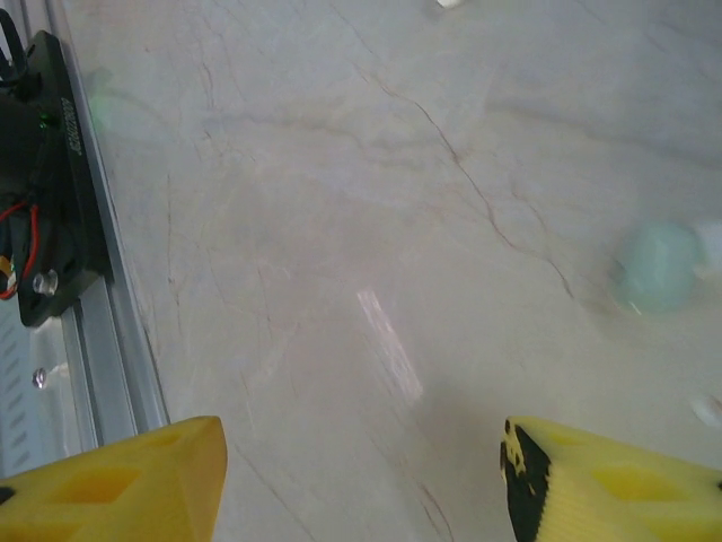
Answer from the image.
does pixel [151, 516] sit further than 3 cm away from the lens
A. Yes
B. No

A.

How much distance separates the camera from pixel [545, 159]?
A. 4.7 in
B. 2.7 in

A.

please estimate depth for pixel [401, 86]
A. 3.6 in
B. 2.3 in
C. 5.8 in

C.

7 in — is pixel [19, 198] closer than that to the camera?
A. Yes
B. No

B.

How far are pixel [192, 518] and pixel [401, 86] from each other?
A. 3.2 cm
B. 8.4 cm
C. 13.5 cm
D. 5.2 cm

C.

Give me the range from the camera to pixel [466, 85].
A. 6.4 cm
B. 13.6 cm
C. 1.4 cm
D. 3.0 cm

B.

